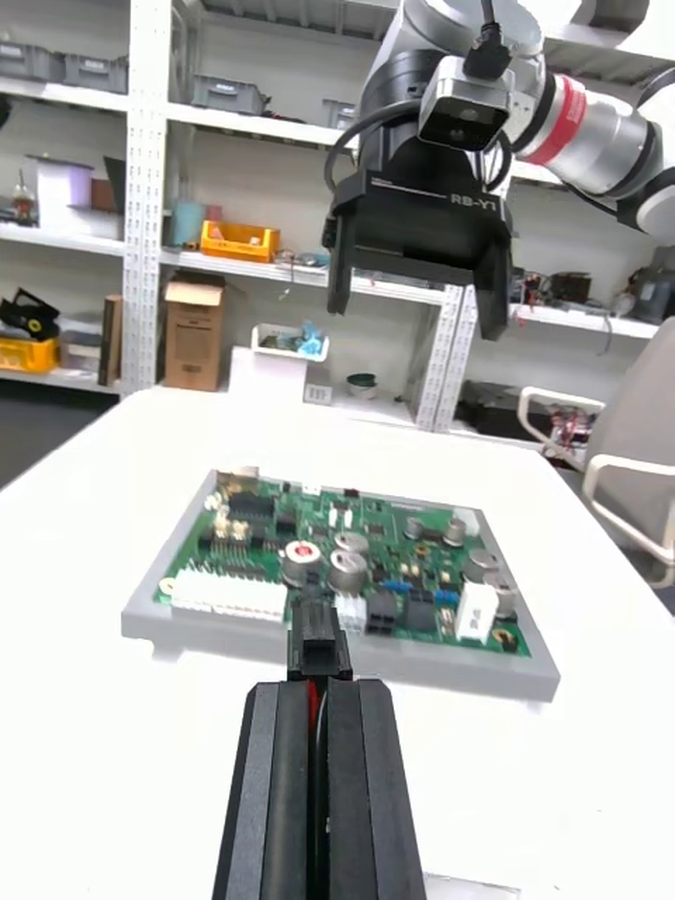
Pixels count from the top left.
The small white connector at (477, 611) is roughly 0.017 m across.
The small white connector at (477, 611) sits 0.264 m from the camera.
